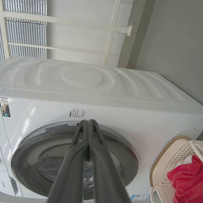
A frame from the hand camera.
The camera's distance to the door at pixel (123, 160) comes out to 52.1 cm.
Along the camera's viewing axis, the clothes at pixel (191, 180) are 45.2 cm out.
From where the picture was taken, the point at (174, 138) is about 51.1 cm away.
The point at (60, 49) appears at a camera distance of 129.8 cm.
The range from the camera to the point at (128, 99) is 48.5 cm.
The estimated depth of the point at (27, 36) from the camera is 119.5 cm.
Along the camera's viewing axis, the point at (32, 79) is 51.2 cm out.
